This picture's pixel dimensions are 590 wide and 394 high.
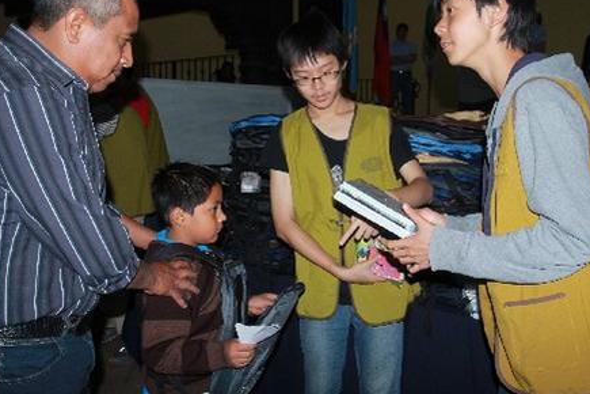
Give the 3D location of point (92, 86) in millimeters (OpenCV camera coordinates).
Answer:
(-553, -303, 1530)

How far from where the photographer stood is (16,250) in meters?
1.39

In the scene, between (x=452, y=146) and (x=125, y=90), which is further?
(x=125, y=90)

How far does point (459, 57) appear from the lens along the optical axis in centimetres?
147

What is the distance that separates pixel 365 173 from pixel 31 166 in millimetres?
1173

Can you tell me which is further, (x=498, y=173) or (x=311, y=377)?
(x=311, y=377)

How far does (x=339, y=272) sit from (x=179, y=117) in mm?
4887

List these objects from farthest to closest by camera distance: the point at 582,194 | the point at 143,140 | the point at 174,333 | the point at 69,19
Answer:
the point at 143,140
the point at 174,333
the point at 69,19
the point at 582,194

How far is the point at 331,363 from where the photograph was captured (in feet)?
7.18

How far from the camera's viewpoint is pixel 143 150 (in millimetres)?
3957

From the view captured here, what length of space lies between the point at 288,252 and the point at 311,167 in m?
0.81

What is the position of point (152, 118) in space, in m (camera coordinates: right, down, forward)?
(-1.05, -0.58, 4.12)

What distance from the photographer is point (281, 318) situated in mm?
1859

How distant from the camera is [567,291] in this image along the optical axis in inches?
52.2

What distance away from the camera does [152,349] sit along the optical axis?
1.71 metres

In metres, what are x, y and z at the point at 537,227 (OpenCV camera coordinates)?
(0.55, 0.07, 1.25)

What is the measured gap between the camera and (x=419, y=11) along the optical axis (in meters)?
13.7

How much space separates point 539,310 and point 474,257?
0.71 feet

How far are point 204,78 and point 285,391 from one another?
13746 millimetres

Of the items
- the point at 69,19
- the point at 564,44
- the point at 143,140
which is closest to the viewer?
the point at 69,19

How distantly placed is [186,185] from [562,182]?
3.93 feet

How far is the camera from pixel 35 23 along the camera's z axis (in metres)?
1.45

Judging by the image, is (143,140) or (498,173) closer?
(498,173)
